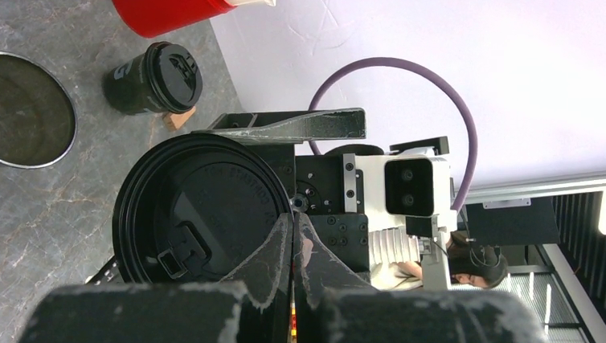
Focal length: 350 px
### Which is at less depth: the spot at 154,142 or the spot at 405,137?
the spot at 154,142

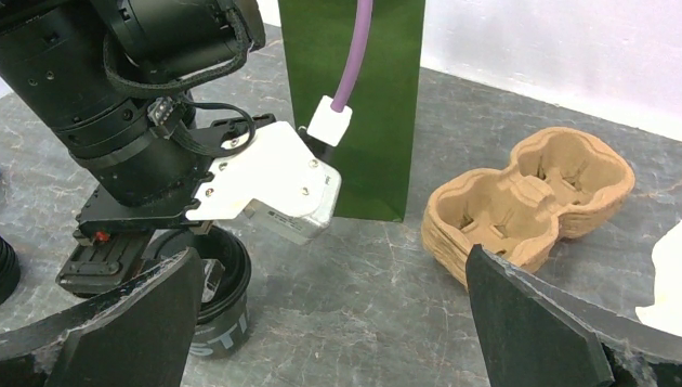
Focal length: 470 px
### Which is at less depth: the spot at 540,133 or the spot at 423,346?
the spot at 423,346

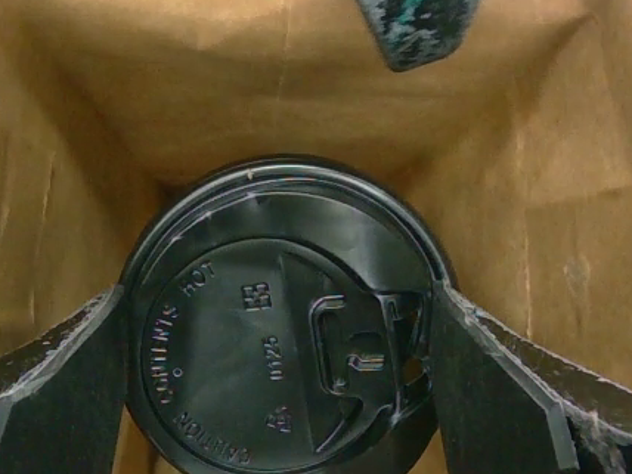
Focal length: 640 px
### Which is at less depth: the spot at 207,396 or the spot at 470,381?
the spot at 470,381

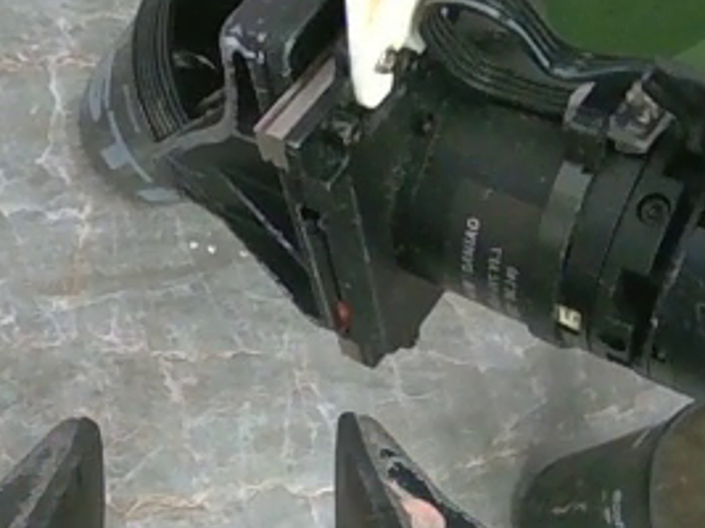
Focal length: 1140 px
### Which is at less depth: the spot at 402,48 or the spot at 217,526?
the spot at 402,48

